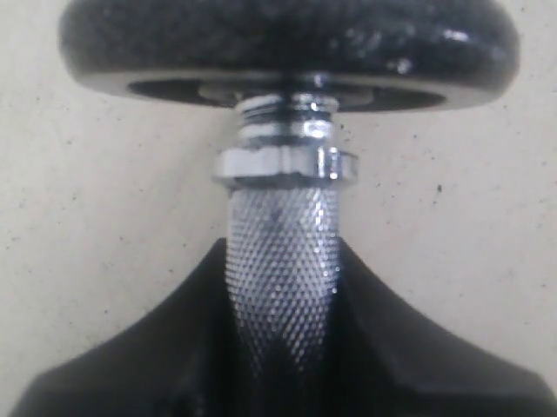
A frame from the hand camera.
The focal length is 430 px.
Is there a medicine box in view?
No.

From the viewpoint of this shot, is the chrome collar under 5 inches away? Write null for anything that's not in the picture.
Yes.

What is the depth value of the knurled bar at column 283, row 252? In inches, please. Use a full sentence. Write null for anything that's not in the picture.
From the viewpoint of this photo, the knurled bar at column 283, row 252 is 3.5 inches away.

